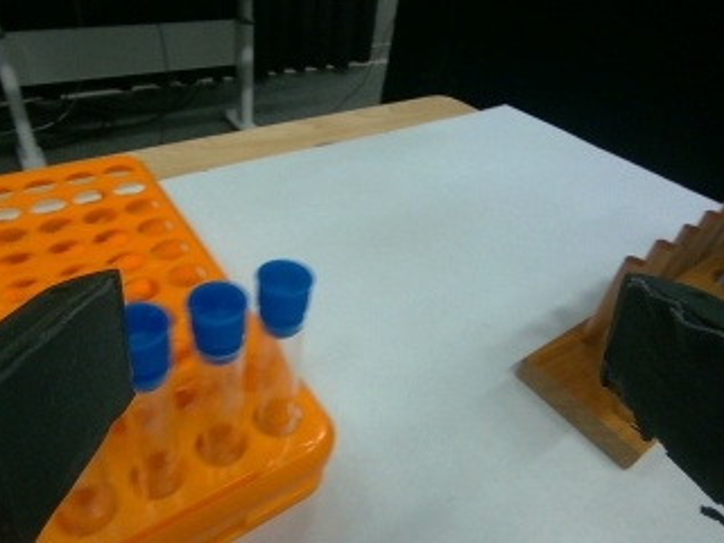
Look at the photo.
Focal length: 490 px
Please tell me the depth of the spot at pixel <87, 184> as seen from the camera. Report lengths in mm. 279 millimeters
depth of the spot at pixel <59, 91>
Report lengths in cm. 180.5 centimeters
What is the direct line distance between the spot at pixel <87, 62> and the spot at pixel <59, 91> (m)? 0.493 meters
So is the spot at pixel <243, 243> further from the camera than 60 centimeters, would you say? nope
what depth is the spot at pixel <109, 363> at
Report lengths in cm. 7.6 centimeters
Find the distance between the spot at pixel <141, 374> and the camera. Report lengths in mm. 116 millimeters
